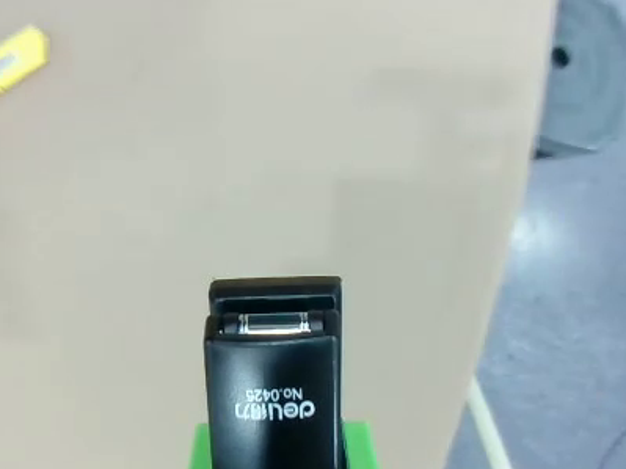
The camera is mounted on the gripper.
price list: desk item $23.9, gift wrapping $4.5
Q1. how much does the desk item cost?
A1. the desk item costs $23.9.

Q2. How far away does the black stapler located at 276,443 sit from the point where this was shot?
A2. 11.7 cm.

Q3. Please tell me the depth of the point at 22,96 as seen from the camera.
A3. 29.3 cm.

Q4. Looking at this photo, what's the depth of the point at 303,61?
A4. 30.7 cm.

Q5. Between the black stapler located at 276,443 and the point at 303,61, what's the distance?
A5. 23.7 cm.

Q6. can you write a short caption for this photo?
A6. a black deli stapler sits at the edge of a plain beige surface, seen from above.

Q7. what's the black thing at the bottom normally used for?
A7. it's a stapler, so it's normally used for fastening sheets of paper together.

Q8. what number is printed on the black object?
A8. it's marked no.0425 in white, which appears upside down here.

